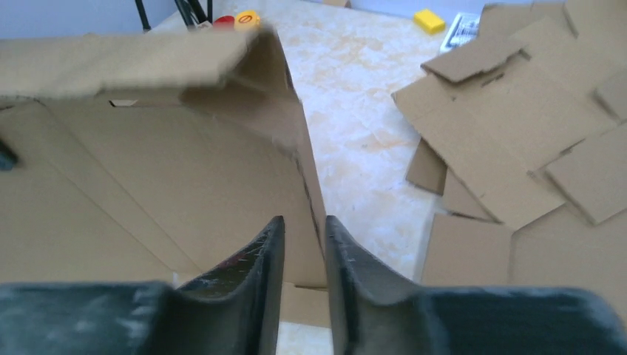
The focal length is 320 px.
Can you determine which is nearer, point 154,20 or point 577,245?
point 577,245

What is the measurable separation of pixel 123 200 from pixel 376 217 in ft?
0.730

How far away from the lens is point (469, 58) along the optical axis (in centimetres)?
35.2

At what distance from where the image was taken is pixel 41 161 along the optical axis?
0.186 meters

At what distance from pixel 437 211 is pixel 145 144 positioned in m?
0.263

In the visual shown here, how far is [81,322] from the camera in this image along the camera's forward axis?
31mm

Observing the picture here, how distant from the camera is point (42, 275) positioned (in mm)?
238

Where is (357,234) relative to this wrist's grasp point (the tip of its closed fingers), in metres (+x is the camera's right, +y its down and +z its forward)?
(0.047, 0.034, 0.168)

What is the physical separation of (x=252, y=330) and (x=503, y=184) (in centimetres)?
28.3

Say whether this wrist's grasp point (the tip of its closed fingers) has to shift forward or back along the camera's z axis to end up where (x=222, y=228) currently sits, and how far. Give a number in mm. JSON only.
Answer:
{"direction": "forward", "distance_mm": 75}

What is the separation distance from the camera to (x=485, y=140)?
311 millimetres

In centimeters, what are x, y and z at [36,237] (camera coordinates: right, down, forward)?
(-19.2, 4.0, 21.9)

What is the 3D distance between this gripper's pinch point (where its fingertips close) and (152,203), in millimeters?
122

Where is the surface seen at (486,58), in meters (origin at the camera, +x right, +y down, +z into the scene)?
(0.187, -0.131, 0.343)

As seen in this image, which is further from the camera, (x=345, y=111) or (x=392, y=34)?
(x=392, y=34)

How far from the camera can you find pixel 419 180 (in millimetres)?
325

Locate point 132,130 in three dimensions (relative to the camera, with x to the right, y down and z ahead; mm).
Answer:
(-95, -26, 167)

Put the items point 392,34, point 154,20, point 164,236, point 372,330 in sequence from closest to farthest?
point 372,330, point 164,236, point 392,34, point 154,20

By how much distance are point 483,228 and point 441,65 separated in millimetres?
193

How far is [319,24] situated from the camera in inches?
21.69

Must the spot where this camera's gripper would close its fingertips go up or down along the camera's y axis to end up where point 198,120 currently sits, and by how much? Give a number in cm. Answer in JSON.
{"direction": "up", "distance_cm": 4.9}

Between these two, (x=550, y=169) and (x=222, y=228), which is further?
(x=550, y=169)

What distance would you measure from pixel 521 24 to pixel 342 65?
226 mm

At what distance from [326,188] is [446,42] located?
0.885 ft

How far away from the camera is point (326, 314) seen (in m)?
0.270

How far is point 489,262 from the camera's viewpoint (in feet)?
0.809

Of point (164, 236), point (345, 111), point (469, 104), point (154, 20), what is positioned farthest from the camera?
point (154, 20)
